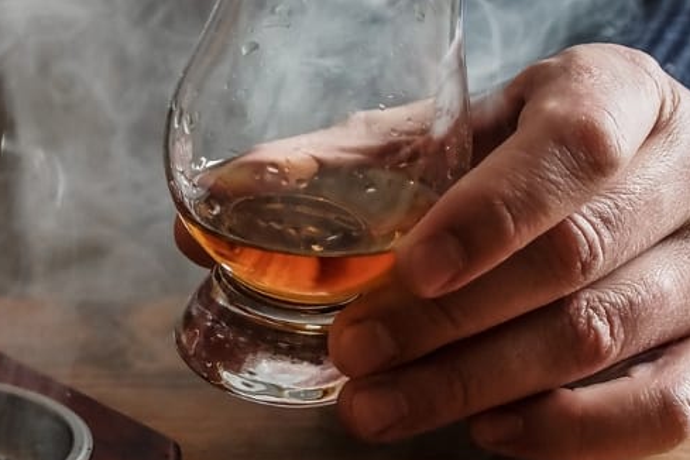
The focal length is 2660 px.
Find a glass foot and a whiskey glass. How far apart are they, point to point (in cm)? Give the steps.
Glass foot: pixel (258, 346), depth ≈ 57.7 cm
Whiskey glass: pixel (318, 106), depth ≈ 55.0 cm
Offset across the image ≈ 5.1 cm
Depth offset = 57.7 - 55.0 = 2.7 cm
Straight-line distance = √(offset across the image² + depth offset²) = √(5.1² + 2.7²) = 5.8 cm
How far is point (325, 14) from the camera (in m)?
0.54
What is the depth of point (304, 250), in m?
0.54
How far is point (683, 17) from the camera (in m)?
0.73
